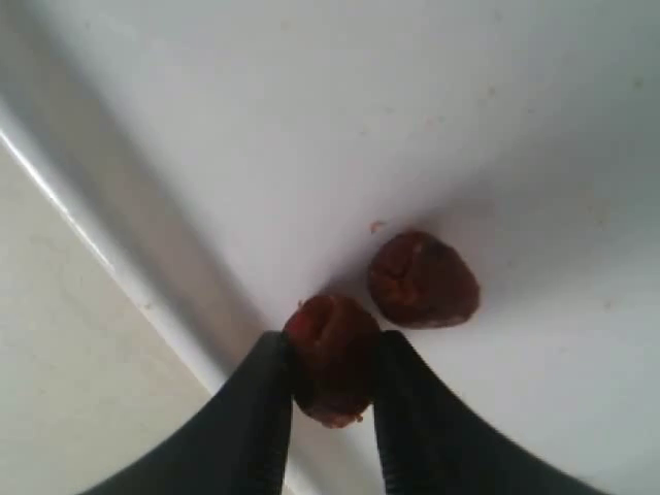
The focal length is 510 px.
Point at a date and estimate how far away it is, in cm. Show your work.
Position in the image: (332, 356)
Edges: (326, 294), (348, 424)
Size in pixels = sqrt((348 - 326)^2 + (424 - 294)^2) = 132 px
Real size ≈ 3.0 cm
Depth = focal length * real size / size in pixels = 510 * 3.0 / 132 = 11.6 cm
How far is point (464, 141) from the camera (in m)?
0.12
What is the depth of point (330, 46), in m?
0.11
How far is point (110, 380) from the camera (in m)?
0.14
